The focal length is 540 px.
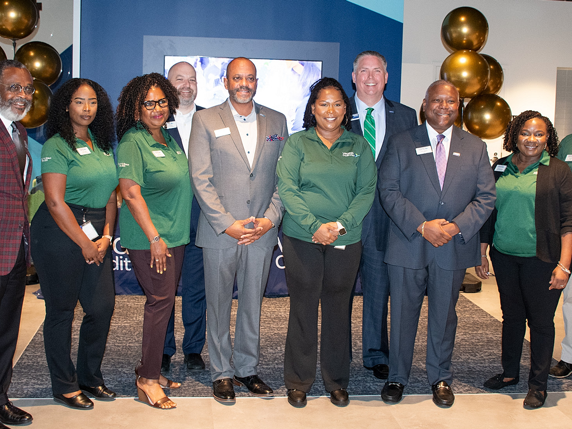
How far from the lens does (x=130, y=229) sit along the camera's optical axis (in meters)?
2.95

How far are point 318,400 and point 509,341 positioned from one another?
1.22 m

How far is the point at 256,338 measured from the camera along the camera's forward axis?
3.16m

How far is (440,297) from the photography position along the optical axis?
313cm

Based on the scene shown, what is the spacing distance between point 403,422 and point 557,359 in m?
1.63

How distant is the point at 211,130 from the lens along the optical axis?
3.03 meters

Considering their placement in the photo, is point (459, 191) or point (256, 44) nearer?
point (459, 191)

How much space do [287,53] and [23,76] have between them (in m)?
3.06

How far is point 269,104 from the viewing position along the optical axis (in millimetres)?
5404

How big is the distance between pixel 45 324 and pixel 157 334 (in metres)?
0.59

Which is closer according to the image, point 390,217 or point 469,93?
point 390,217

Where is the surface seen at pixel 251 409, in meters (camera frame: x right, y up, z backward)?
(-0.19, -1.08, -3.00)

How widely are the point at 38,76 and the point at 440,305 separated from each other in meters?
4.42

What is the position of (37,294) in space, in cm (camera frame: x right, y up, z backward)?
(-247, -79, -543)

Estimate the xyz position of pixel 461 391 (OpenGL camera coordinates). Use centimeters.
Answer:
(107, -108, -331)

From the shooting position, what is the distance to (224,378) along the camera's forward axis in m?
3.14

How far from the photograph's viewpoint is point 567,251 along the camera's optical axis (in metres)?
3.07

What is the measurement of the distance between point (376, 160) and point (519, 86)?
655 cm

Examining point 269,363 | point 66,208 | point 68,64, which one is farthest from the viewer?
point 68,64

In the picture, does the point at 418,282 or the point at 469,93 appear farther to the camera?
the point at 469,93

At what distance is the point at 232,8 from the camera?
5236 mm

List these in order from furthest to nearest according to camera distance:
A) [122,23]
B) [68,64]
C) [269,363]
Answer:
[68,64] → [122,23] → [269,363]

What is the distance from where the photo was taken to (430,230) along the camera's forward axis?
9.78ft
